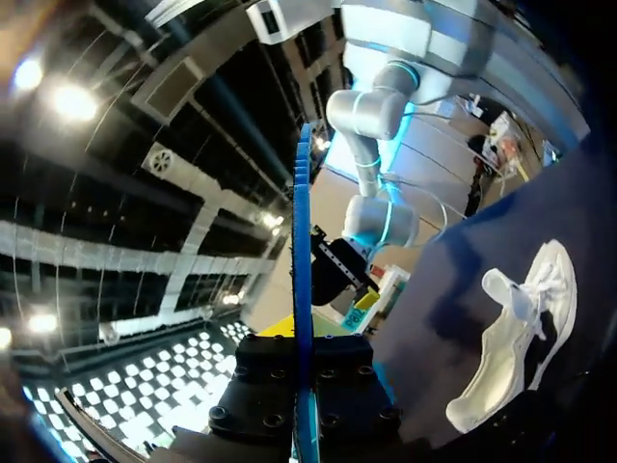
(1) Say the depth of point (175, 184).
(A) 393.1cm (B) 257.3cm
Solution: A
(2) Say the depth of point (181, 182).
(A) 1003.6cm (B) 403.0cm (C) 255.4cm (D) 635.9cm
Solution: B
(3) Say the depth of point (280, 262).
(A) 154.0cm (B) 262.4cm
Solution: B
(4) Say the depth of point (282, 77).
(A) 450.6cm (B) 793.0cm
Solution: A
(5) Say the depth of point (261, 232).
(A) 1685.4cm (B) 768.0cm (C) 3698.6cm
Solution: B
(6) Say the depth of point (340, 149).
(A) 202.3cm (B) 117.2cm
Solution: A
